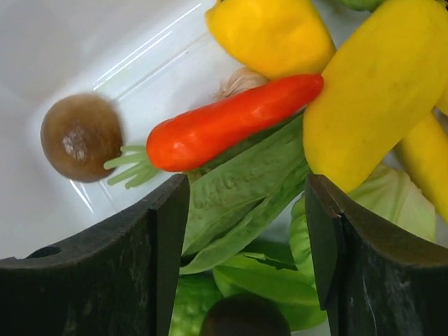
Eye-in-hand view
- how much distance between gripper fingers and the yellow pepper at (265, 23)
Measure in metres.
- The gap is 0.116 meters.
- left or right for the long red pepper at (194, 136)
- From what I can see, left.
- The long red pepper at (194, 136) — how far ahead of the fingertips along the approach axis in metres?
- The long red pepper at (194, 136) is 0.078 meters ahead.
